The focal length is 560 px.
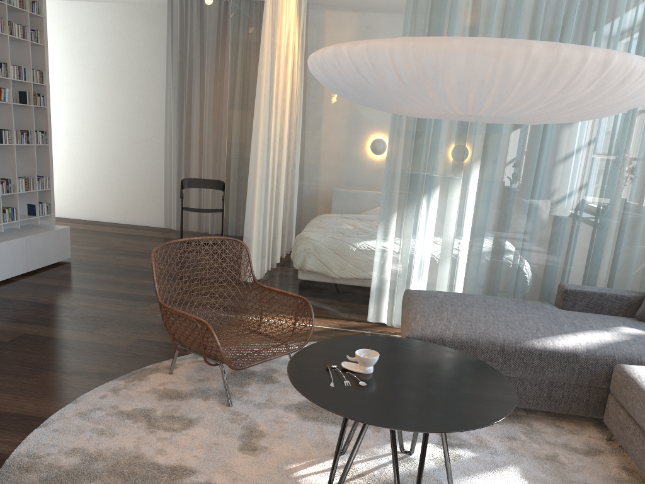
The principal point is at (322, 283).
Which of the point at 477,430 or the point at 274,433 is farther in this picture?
the point at 477,430

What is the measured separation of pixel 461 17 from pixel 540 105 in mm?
1761

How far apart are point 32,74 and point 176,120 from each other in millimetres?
2177

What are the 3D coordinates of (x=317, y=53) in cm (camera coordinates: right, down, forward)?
(-2, -89, 217)

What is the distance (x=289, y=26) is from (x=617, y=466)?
10.1 feet

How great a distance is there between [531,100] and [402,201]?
1.81 metres

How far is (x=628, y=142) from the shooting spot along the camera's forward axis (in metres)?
3.45

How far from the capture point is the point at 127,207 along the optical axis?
7.52 m

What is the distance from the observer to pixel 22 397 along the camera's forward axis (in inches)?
105

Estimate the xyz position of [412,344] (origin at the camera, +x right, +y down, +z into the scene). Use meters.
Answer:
(0.39, 0.26, 2.43)

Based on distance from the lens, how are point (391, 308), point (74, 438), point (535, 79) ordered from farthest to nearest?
point (391, 308) → point (74, 438) → point (535, 79)

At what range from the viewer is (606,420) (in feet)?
8.59

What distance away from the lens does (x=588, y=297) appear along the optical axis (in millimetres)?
3346

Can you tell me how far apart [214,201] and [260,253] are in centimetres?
321

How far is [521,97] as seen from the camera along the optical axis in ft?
6.26

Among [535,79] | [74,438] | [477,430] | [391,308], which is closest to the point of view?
[535,79]

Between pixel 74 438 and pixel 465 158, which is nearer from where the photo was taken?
pixel 74 438

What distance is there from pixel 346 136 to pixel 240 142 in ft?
2.39

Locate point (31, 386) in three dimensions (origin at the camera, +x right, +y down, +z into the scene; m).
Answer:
(-1.46, 0.51, 2.79)

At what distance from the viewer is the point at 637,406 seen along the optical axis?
7.58 ft

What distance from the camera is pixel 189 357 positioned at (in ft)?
10.7

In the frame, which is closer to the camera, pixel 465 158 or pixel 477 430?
pixel 477 430

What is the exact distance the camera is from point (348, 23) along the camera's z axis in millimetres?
3519
